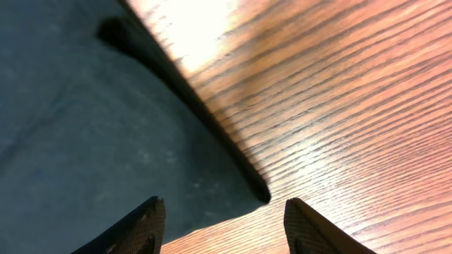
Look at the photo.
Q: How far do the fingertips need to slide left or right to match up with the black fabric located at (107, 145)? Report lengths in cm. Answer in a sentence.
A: Relative to the jaws, the side-to-side position of the black fabric located at (107, 145) is 7.7 centimeters to the left.
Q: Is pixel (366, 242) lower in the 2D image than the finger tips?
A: Yes.
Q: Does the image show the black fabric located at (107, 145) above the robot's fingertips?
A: Yes.
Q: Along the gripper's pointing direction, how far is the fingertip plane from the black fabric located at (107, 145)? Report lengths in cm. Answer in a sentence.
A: Ignoring sideways offset, the black fabric located at (107, 145) is ahead of the fingertips along the approach axis by 5.9 centimeters.
